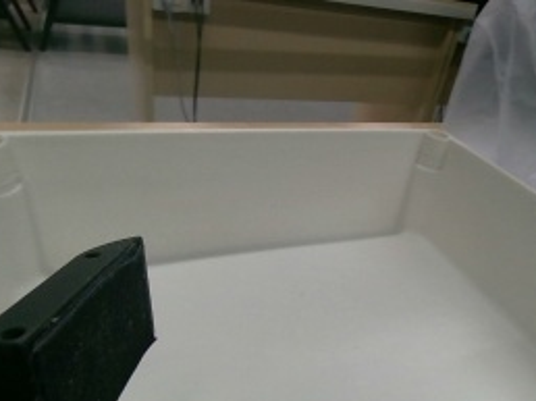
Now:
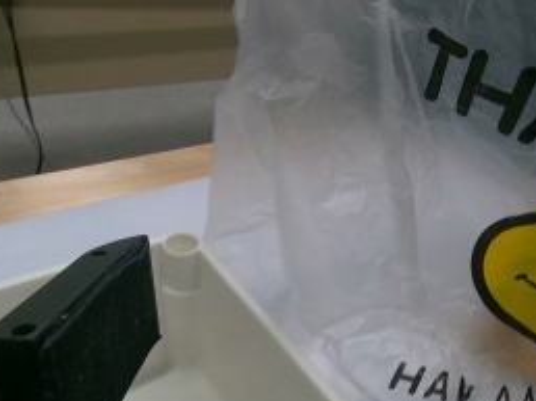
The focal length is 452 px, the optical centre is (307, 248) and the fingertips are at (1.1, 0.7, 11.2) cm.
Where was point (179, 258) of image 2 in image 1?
[439, 142]
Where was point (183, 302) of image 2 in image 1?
[430, 176]
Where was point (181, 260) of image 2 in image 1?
[439, 144]
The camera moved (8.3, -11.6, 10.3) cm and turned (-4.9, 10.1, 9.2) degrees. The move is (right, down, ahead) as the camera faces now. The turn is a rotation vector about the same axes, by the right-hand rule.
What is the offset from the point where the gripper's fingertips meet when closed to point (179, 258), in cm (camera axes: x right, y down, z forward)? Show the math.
In image 1: (439, 142)
Lens distortion: small
Corrected for the turn = (439, 142) rotated by (4.9, -10.1, -9.2) degrees = (337, 91)
Shift in y = 91 - 258 = -167 px
Pixels from centre = 91 - 248 = -157 px
Depth = (focal length * move down - pixels from centre * move ahead) / shift = (452 * (-11.6) - (-157) * 10.3) / (-167) = (-5243.2 - (-1617.1)) / (-167) = -3626.1 / (-167) = 21.7 cm
Right of the camera = (x - centre x) * depth / focal length = (179 - 307) * 21.7 / 452 = -6.1 cm
Down from the camera = (y - centre y) * depth / focal length = (258 - 248) * 21.7 / 452 = 0.5 cm
From the fingertips = (right, down, depth) - fingertips = (-6.1, 0.5, 21.7) - (1.1, 0.7, 11.2) = (-7.2, -0.2, 10.5) cm
Is that point where the fingertips would close? no
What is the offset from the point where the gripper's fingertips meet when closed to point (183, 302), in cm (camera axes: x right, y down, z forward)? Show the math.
In image 1: (430, 176)
Lens distortion: small
Corrected for the turn = (430, 176) rotated by (4.9, -10.1, -9.2) degrees = (333, 126)
Shift in y = 126 - 302 = -176 px
Pixels from centre = 126 - 248 = -122 px
Depth = (focal length * move down - pixels from centre * move ahead) / shift = (452 * (-11.6) - (-122) * 10.3) / (-176) = (-5243.2 - (-1256.6)) / (-176) = -3986.6 / (-176) = 22.7 cm
Right of the camera = (x - centre x) * depth / focal length = (183 - 307) * 22.7 / 452 = -6.2 cm
Down from the camera = (y - centre y) * depth / focal length = (302 - 248) * 22.7 / 452 = 2.7 cm
From the fingertips = (right, down, depth) - fingertips = (-6.2, 2.7, 22.7) - (1.1, 0.7, 11.2) = (-7.3, 2.0, 11.5) cm
Is that point where the fingertips would close? no
